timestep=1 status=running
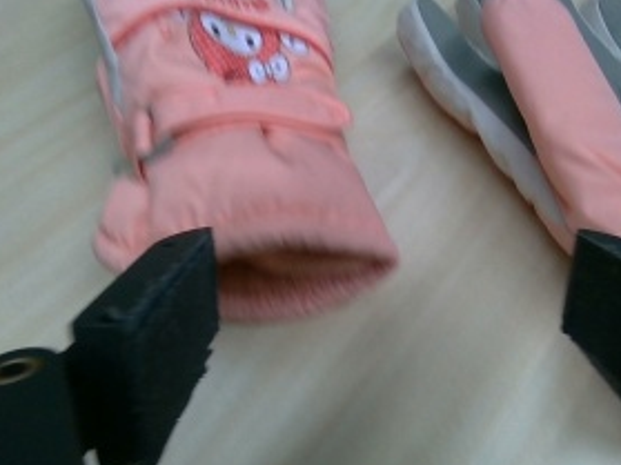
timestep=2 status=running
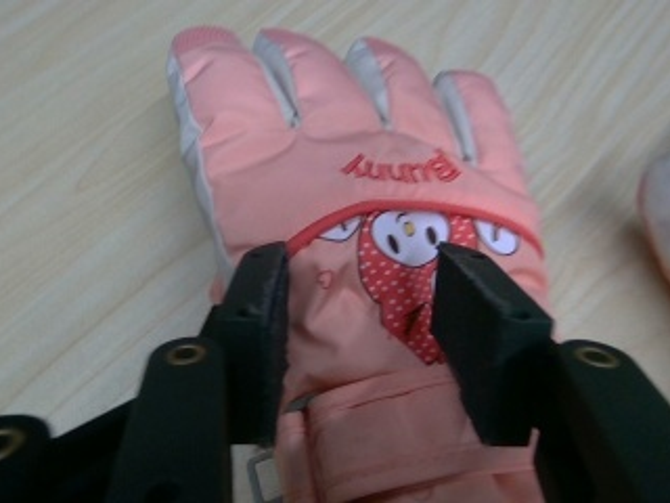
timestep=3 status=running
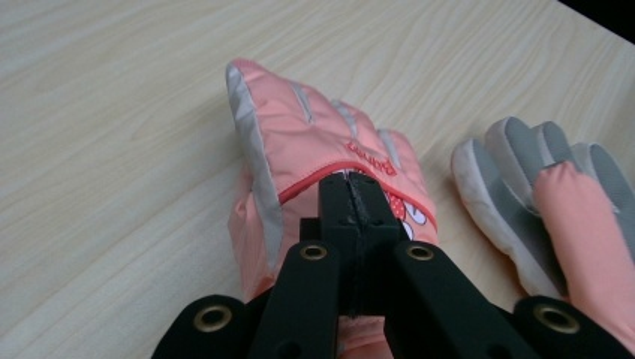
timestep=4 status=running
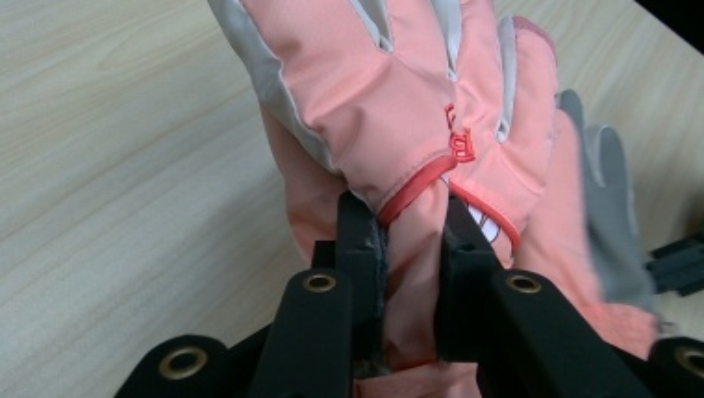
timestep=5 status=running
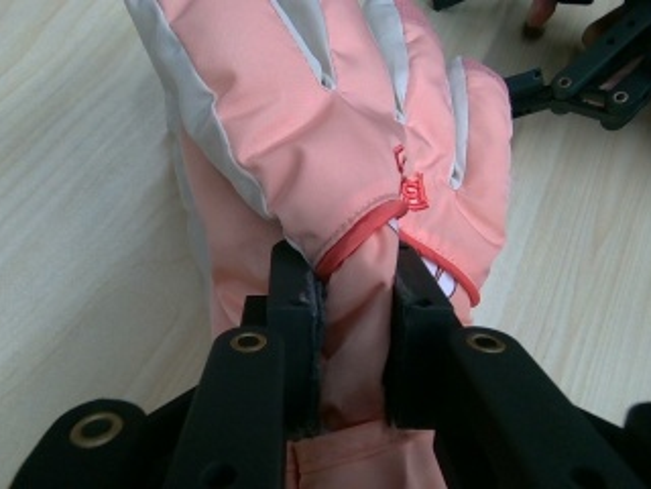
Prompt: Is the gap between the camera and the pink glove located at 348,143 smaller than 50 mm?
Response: No.

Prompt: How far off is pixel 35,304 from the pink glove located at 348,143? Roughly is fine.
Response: 127 mm.

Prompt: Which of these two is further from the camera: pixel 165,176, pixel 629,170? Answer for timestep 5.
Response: Pixel 629,170.

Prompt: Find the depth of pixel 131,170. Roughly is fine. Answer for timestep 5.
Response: 172 mm.

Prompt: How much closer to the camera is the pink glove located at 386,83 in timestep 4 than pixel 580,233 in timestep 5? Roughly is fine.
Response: 154 mm.

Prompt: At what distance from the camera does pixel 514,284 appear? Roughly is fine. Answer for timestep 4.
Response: 73 mm.

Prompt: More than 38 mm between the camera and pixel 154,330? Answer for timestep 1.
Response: Yes.

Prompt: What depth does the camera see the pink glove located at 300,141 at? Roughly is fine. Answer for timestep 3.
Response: 134 mm.

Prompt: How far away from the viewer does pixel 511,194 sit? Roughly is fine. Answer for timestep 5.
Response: 234 mm.

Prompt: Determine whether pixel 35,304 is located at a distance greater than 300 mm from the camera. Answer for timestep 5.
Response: No.

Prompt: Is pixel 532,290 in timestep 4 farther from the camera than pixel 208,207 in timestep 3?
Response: No.

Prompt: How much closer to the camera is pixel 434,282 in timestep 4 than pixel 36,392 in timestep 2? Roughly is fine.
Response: 57 mm.

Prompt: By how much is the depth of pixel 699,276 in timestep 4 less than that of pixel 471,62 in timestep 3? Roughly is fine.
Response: 72 mm.

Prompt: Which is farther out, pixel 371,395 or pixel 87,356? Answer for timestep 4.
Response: Pixel 87,356.

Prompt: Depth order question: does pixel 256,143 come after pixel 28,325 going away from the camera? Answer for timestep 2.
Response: No.

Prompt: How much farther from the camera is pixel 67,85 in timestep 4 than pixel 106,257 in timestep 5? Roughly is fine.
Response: 38 mm.

